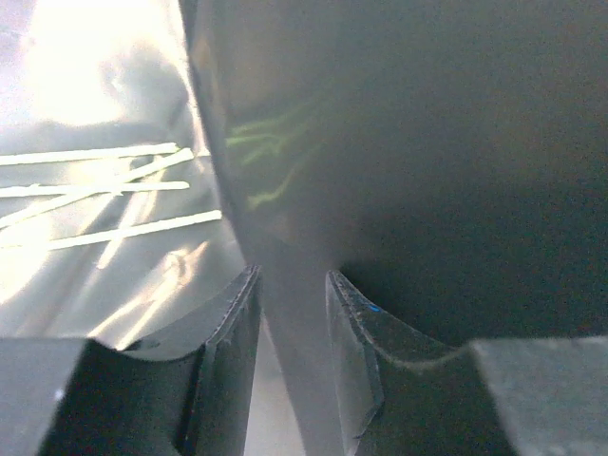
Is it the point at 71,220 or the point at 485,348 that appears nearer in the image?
the point at 485,348

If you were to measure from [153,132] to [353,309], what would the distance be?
0.198 m

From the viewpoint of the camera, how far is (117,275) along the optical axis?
0.251 m

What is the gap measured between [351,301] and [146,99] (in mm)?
202

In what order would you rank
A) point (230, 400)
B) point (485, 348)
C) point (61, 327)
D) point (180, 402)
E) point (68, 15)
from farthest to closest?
point (61, 327)
point (68, 15)
point (230, 400)
point (180, 402)
point (485, 348)

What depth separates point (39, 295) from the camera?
0.778ft

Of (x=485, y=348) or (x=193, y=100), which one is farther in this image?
(x=193, y=100)

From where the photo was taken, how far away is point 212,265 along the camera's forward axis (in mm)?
270

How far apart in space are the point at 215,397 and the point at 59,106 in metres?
0.227

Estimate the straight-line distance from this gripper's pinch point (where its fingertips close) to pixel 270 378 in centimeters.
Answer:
17.7

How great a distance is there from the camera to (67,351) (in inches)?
1.31

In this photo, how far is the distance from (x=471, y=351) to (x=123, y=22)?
0.266 m

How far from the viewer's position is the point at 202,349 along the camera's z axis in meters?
0.069

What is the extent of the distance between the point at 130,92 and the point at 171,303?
14.4 cm

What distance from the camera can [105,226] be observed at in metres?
0.243

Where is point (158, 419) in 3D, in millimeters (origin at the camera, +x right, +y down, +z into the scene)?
(-18, 25, 49)

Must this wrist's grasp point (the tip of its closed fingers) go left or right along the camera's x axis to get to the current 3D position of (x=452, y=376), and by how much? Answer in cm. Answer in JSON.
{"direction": "right", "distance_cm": 1.7}

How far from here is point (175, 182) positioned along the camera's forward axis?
0.252m

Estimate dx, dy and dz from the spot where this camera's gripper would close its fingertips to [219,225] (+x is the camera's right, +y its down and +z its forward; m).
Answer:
(-0.053, -0.022, 0.117)

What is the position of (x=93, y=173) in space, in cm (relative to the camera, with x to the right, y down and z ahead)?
(-12.9, -3.7, 23.4)

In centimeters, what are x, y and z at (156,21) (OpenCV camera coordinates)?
(-8.8, -13.2, 23.1)

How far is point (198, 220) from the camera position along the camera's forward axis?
0.858 ft

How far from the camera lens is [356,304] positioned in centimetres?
10.3

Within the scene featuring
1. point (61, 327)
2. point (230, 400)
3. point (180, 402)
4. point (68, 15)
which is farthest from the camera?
point (61, 327)

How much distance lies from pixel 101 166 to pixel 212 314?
18.5cm

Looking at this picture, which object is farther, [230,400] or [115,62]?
[115,62]

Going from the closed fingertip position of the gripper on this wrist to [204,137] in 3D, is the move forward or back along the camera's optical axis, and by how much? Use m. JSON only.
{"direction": "forward", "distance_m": 0.102}
